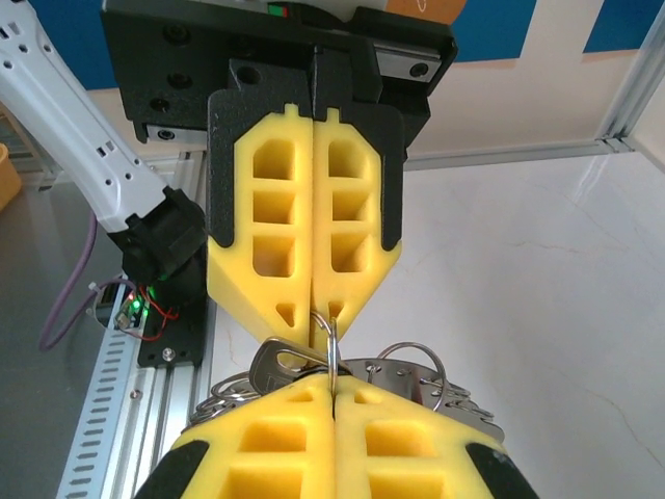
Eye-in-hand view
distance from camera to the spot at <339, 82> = 11.1 centimeters.
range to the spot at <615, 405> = 40.7 centimeters.
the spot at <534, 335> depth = 46.4 centimeters.
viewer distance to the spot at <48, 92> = 33.0 centimeters.
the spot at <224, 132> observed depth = 10.0 centimeters.
